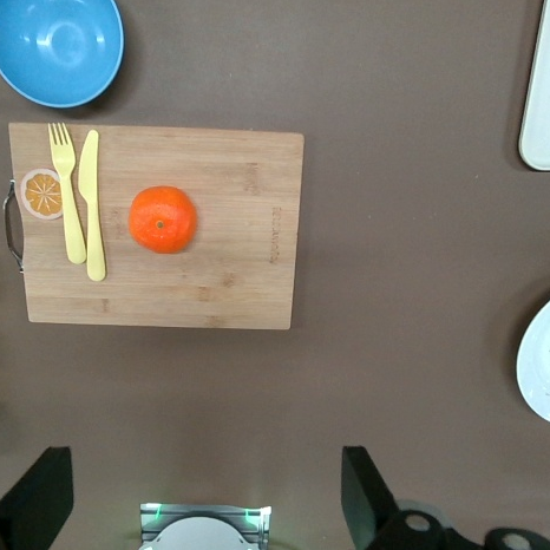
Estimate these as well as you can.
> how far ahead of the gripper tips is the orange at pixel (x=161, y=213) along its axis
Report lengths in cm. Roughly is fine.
32 centimeters.
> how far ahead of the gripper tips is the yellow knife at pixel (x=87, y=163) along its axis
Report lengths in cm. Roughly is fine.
37 centimeters.
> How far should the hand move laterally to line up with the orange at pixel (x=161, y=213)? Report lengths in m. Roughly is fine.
Left 0.07 meters.
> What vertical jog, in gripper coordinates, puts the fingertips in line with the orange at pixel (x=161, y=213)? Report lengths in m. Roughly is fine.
Up 0.11 meters.
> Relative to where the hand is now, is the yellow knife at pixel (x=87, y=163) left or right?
Left.
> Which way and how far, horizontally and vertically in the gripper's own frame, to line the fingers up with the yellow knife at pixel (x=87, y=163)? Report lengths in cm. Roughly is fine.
Left 16 centimeters and up 17 centimeters.
